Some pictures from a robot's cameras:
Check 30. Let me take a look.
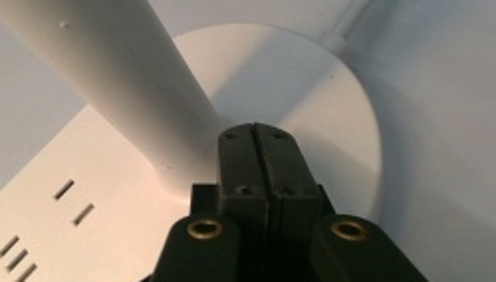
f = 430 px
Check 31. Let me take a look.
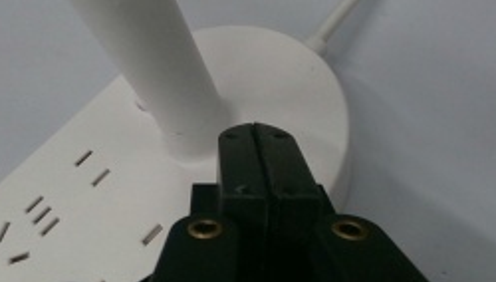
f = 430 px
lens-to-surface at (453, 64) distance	18 centimeters
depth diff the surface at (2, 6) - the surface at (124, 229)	13 centimeters
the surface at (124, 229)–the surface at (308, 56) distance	9 centimeters
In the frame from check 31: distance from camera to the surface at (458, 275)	14 centimeters
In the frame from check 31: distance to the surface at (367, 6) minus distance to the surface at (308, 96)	5 centimeters
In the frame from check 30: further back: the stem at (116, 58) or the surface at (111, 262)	the surface at (111, 262)
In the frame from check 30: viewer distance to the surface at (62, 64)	7 centimeters
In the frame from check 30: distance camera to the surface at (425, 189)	14 centimeters
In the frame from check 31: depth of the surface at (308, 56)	16 centimeters
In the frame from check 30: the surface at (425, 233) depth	13 centimeters
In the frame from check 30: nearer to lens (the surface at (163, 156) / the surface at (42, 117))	the surface at (163, 156)
